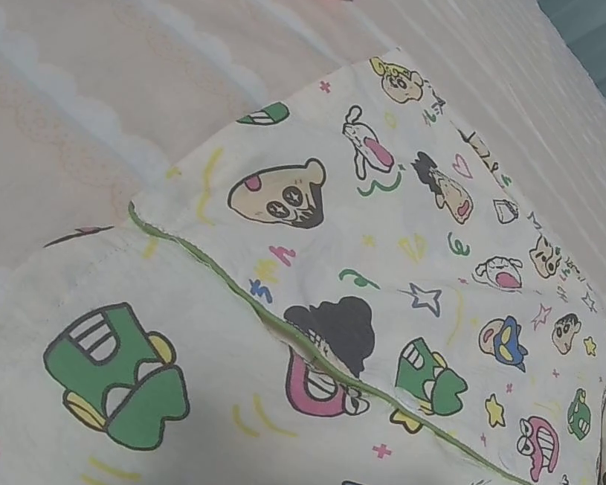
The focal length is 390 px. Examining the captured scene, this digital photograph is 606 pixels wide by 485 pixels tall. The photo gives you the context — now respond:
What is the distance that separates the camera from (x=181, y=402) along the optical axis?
0.426ft

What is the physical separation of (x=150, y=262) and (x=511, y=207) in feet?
0.909

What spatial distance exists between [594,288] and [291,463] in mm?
403

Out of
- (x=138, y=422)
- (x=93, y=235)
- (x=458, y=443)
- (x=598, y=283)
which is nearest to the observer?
(x=138, y=422)

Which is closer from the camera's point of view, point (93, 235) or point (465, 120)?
point (93, 235)

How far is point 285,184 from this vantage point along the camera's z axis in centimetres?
19.8

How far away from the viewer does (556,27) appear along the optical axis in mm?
1148

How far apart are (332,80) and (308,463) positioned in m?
0.220

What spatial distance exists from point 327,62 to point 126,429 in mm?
239

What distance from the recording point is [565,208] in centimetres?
38.9

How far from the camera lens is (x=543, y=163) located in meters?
0.401

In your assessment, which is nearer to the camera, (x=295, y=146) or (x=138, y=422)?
(x=138, y=422)

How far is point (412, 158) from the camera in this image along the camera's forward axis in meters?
0.258

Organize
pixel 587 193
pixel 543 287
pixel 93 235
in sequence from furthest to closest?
pixel 587 193, pixel 543 287, pixel 93 235

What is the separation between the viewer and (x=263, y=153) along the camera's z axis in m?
0.202

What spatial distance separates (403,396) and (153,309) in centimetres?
11.9

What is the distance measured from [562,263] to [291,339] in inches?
11.63

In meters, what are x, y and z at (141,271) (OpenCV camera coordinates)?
(-0.063, 0.009, 0.153)

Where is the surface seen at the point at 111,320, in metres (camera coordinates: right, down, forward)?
(-0.070, 0.025, 0.138)

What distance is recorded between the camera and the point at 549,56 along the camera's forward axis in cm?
68.9

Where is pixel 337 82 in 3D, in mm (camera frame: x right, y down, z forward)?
(18, -104, 251)

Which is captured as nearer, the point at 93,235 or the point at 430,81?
the point at 93,235

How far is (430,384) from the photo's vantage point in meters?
0.189
